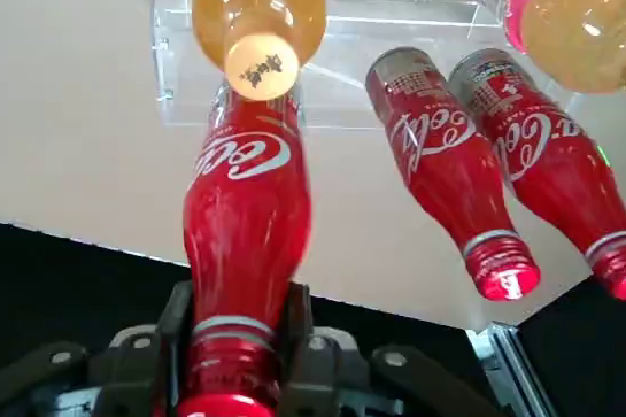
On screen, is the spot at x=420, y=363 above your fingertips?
No.
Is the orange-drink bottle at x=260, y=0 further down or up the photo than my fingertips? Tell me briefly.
In the photo, the orange-drink bottle at x=260, y=0 appears further up.
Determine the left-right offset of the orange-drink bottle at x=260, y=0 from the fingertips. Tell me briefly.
0.4 centimetres to the right, more or less.
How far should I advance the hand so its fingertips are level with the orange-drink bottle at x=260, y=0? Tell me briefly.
Roughly 4.6 centimetres.
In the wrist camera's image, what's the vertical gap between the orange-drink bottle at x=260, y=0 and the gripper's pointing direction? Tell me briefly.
Looks like 11.4 centimetres up.
